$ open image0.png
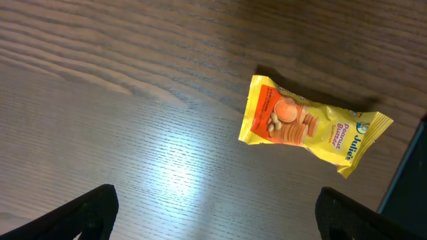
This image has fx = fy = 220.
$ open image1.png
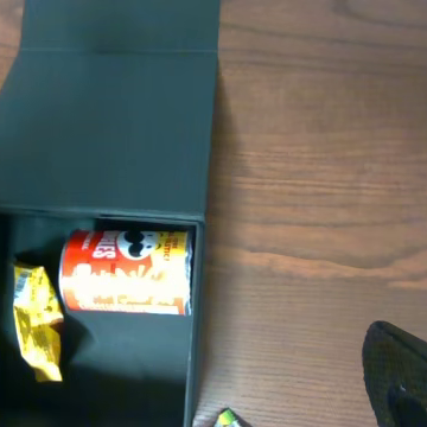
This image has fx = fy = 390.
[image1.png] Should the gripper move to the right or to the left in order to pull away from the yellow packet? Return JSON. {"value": "right"}
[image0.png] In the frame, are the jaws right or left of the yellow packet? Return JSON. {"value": "left"}
